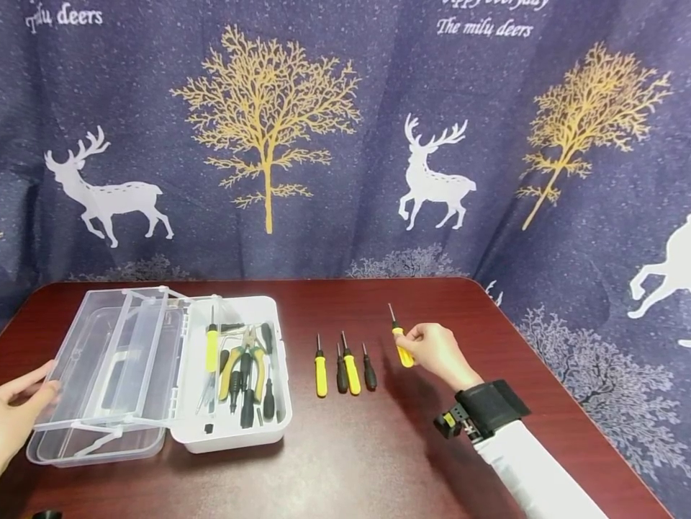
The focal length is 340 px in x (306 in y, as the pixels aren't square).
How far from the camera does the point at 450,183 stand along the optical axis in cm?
71.5

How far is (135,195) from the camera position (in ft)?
1.874

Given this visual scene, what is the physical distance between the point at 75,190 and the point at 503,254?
906 mm

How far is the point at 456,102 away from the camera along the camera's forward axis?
2.006 ft

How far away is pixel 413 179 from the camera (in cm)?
69.3

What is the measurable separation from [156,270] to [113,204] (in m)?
0.191

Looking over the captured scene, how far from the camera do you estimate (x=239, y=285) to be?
0.751 metres

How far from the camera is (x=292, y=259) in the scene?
0.752 meters

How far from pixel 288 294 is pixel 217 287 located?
0.159 meters

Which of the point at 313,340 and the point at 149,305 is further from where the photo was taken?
the point at 313,340

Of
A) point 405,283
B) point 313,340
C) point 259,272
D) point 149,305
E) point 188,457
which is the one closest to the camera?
point 188,457

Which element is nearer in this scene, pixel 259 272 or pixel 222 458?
pixel 222 458

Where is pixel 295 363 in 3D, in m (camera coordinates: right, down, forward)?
(-0.088, 0.203, 0.589)

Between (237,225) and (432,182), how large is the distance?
406 millimetres

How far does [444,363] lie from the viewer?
0.473 m

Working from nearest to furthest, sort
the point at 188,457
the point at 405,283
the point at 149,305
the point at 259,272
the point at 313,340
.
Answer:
the point at 188,457 → the point at 149,305 → the point at 313,340 → the point at 259,272 → the point at 405,283

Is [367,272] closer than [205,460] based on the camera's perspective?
No

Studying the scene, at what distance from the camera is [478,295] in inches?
33.44

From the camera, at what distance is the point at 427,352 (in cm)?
49.6

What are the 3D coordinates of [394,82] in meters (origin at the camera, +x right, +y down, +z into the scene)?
(0.077, -0.317, 0.559)

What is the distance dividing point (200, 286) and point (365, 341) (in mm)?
385

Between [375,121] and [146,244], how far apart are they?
510mm

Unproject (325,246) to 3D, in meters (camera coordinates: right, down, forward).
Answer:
(-0.045, -0.031, 0.738)
